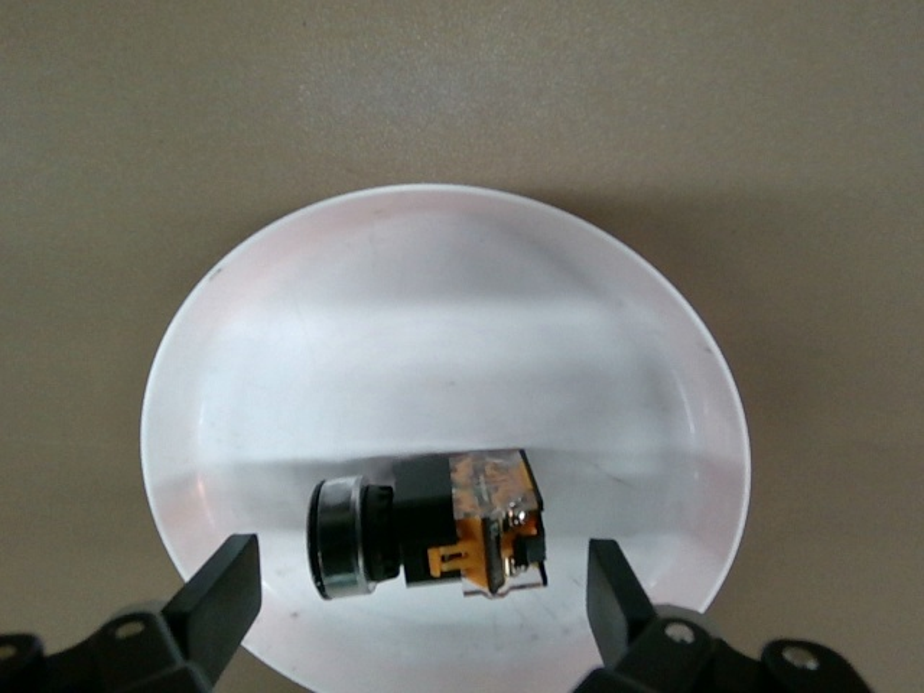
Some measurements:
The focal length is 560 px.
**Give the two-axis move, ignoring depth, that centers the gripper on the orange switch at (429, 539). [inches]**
0.0in to the right, 0.3in up

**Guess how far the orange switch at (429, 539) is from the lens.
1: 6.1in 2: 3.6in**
1

